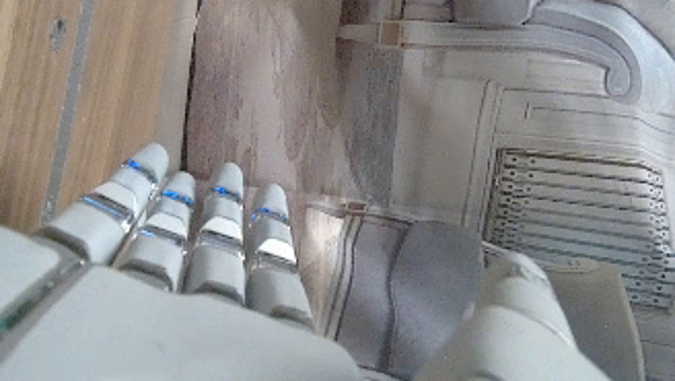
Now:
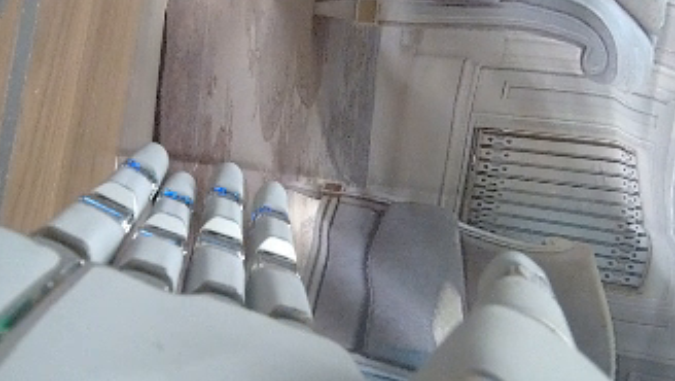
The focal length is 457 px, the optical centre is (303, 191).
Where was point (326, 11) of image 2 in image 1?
[349, 35]
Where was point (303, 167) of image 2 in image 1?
[326, 187]
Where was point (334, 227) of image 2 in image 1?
[357, 246]
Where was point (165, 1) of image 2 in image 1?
[193, 26]
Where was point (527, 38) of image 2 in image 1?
[550, 59]
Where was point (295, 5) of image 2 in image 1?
[319, 29]
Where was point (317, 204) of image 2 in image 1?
[341, 223]
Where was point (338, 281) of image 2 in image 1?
[363, 299]
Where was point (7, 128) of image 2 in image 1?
[58, 156]
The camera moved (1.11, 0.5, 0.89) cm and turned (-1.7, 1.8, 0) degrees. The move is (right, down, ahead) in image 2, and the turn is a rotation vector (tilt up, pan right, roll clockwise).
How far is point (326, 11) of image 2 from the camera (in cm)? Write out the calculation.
Same point in image 1: (349, 35)
Lens distortion: small, but non-square pixels can throw off triangulation
Depth by eye ≈ 50.1 cm
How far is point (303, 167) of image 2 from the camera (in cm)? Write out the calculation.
Same point in image 1: (326, 187)
Lens distortion: small
With the camera's turn undone = (326, 187) rotated by (1.7, -1.8, 0) degrees = (312, 173)
Parallax in x = 312 - 303 = 9 px, too small to triangulate
Depth by eye ≈ 52.9 cm
